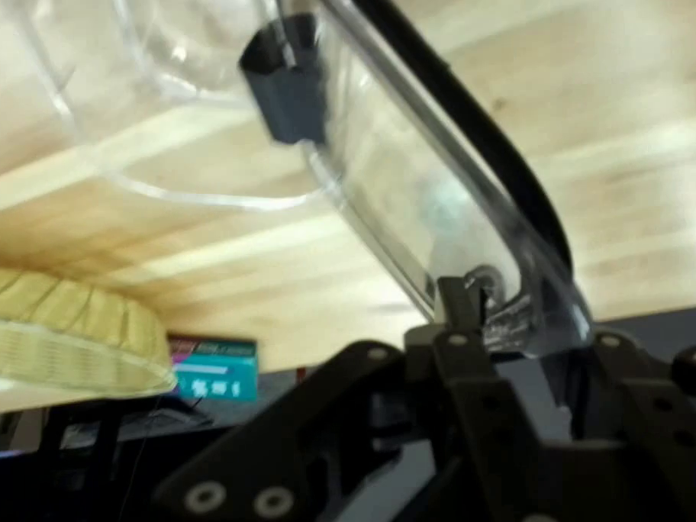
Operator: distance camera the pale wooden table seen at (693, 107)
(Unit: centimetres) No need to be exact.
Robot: approx. 31 centimetres
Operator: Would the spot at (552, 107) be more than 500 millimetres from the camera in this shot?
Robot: no
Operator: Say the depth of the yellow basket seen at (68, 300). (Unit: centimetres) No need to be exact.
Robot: approx. 52 centimetres
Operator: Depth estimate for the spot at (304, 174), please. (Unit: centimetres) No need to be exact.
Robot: approx. 39 centimetres
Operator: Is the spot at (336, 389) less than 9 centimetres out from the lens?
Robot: no
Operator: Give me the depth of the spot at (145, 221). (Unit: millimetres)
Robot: approx. 448 millimetres
